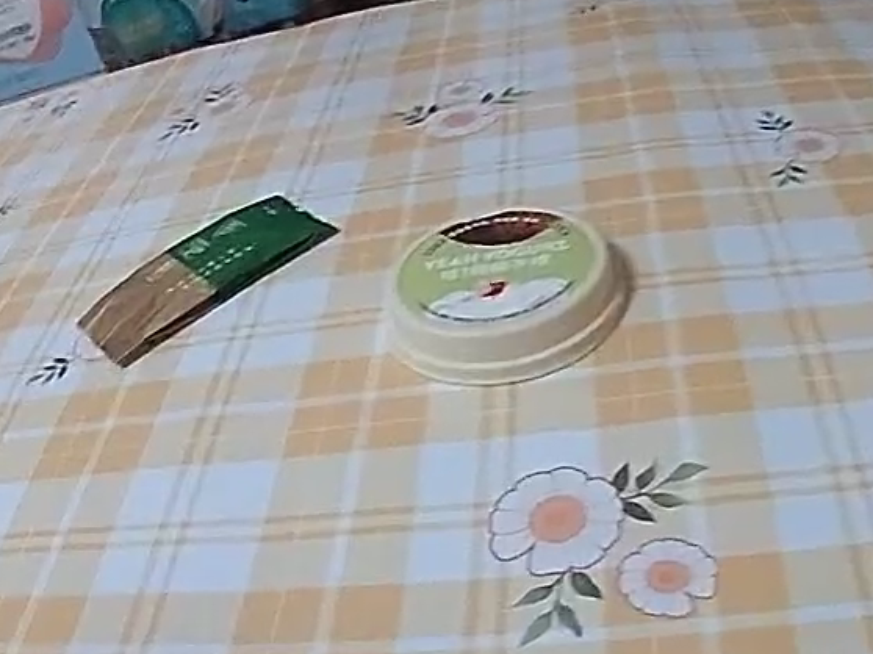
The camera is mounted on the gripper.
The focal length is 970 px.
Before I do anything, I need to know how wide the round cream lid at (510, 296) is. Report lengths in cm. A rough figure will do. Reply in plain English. Width-wise, the round cream lid at (510, 296) comes in at 8 centimetres.
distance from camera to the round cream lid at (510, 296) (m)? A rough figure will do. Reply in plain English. In this image, the depth of the round cream lid at (510, 296) is roughly 0.33 metres.
